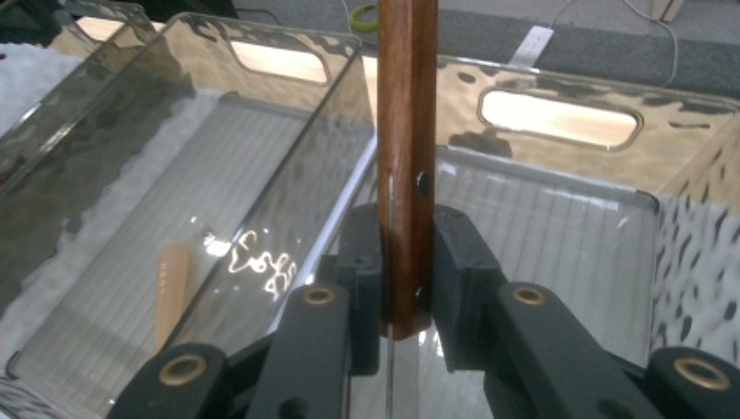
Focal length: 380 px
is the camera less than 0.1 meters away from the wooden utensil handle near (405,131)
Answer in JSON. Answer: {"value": true}
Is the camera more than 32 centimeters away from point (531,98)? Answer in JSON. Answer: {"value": false}
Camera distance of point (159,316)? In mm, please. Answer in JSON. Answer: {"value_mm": 230}
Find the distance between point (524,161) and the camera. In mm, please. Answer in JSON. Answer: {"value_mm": 254}
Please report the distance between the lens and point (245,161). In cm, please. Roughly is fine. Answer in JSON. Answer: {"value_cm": 30}
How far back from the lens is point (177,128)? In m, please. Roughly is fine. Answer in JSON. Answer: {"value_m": 0.31}
